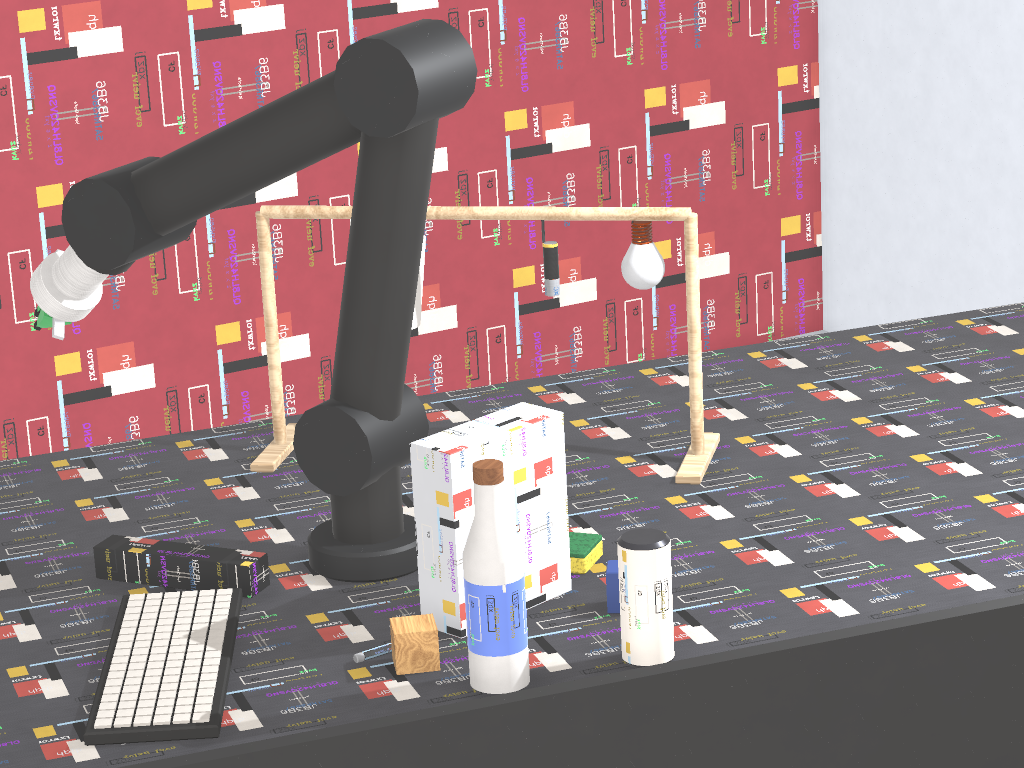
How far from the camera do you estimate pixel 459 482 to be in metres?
2.765

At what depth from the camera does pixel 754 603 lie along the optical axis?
9.387 ft

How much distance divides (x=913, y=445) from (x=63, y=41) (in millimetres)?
3021

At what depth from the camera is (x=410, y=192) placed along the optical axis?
2838 millimetres

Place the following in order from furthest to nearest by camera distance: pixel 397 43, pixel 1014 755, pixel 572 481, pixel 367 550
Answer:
pixel 572 481 → pixel 367 550 → pixel 397 43 → pixel 1014 755

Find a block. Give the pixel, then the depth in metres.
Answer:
(415, 644), 2.722 metres

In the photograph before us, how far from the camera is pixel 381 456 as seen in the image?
2.937m

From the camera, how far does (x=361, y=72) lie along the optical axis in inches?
109.50

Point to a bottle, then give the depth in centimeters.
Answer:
(494, 589), 263.9 centimeters

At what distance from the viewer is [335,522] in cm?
300.2

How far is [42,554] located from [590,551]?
64.3cm

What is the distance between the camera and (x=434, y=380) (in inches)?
254.96

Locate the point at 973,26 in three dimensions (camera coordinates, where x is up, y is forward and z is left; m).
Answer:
(0.820, 6.190, -1.059)

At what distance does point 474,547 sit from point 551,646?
0.195 metres

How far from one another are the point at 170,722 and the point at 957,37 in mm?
4046

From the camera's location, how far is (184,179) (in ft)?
9.653

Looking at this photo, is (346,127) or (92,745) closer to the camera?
(92,745)

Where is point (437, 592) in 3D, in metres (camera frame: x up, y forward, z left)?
(-0.218, 2.818, 0.078)

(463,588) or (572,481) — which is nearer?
(463,588)
